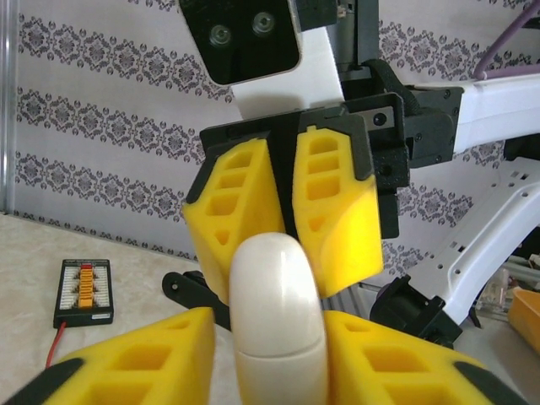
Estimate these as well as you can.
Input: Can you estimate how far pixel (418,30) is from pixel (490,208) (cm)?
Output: 40.1 centimeters
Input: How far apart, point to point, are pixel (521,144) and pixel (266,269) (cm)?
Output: 42.4 centimeters
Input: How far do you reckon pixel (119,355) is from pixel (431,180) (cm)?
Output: 69.6 centimeters
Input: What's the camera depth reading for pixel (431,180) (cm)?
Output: 65.5 centimeters
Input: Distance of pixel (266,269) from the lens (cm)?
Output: 7.6 centimeters
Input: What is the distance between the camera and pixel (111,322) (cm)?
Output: 43.0 centimeters
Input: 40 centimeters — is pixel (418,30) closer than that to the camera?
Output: No
